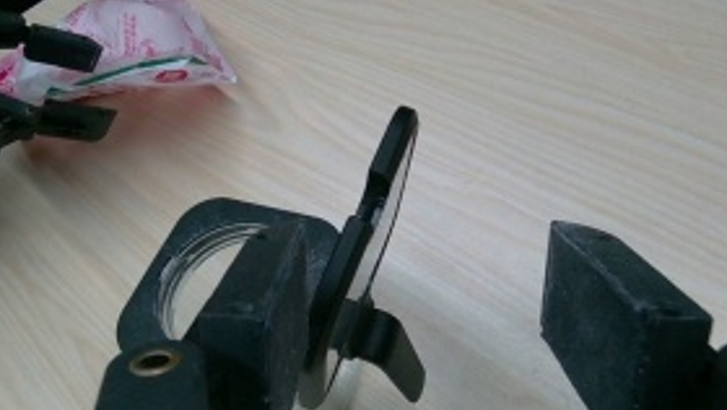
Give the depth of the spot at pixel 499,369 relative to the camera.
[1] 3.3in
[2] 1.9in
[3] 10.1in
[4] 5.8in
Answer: 3
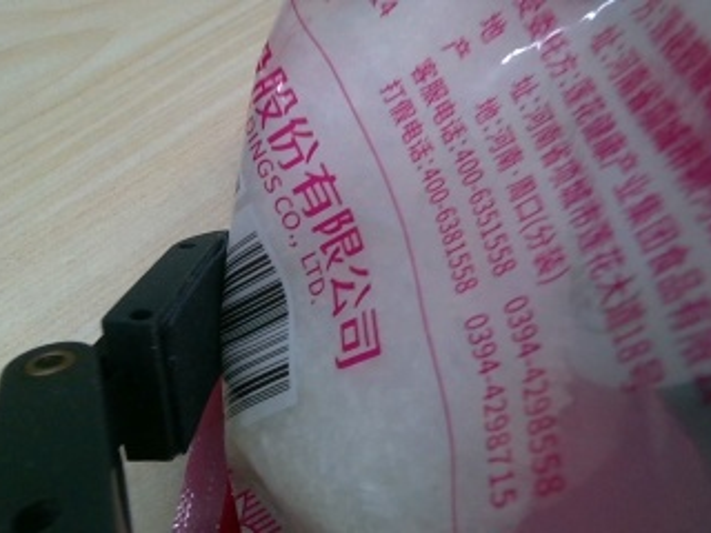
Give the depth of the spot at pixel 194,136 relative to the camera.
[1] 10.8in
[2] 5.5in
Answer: 2
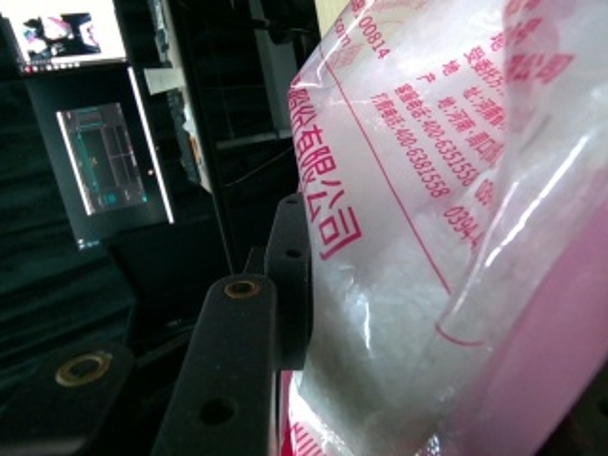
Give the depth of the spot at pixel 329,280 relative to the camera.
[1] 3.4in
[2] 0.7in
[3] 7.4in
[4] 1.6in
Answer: 1
